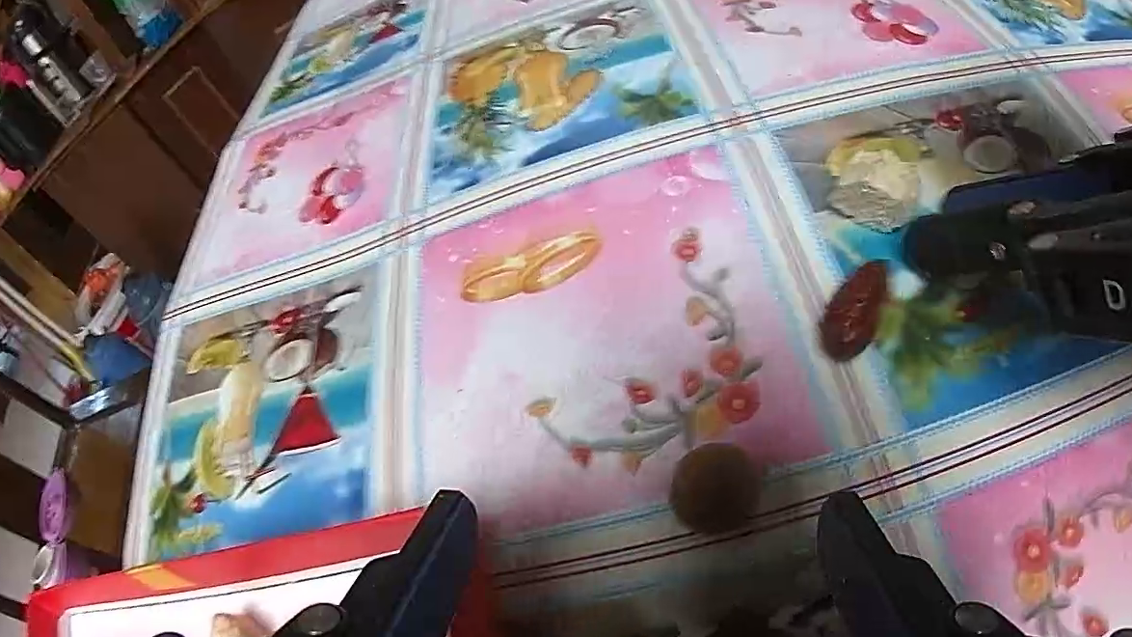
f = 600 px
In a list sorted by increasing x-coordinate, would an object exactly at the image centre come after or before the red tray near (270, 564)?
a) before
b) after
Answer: b
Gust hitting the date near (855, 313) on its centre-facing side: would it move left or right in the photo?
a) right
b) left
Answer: a
